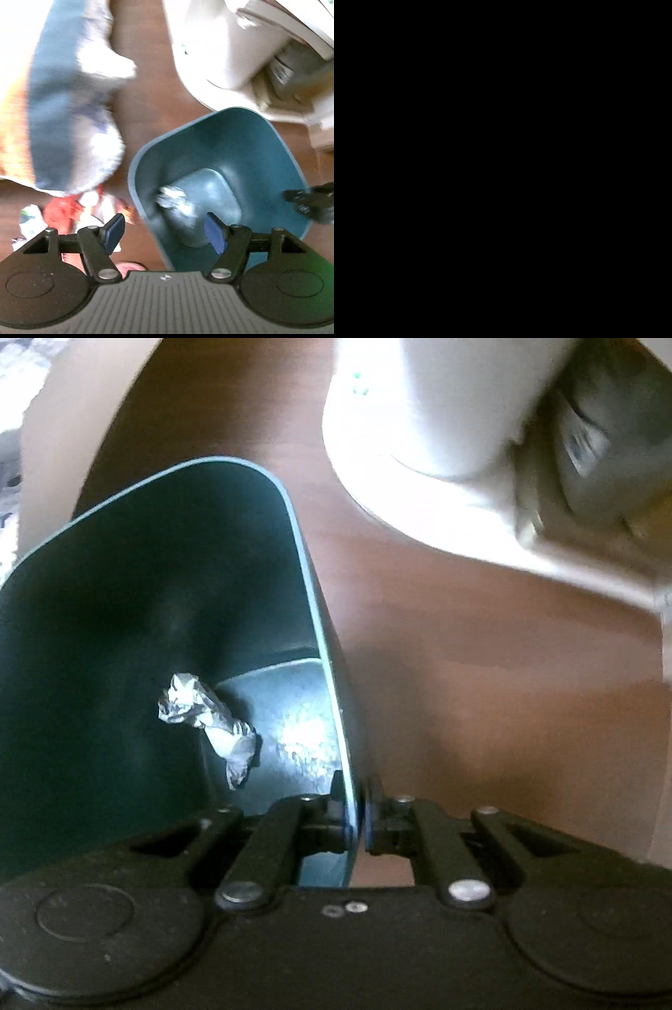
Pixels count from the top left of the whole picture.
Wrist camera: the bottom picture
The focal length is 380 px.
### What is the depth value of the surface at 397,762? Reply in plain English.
Looks like 36.4 centimetres.

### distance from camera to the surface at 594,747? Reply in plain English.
Roughly 37.2 centimetres from the viewpoint.

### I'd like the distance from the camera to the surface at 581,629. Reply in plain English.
The surface at 581,629 sits about 37.8 centimetres away.

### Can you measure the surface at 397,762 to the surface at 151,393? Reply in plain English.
Approximately 55.8 centimetres.

